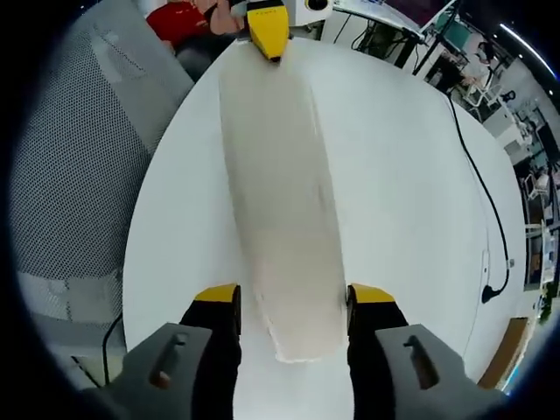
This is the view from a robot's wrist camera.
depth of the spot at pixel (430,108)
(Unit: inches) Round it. around 11 in
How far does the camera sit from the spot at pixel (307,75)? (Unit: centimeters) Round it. around 26 cm
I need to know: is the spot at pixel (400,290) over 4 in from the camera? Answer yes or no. yes
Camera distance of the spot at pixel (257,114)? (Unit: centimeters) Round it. around 10 cm
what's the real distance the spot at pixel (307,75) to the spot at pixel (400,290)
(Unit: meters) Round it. around 0.35 m
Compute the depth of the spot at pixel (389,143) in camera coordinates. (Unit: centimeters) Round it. around 23 cm
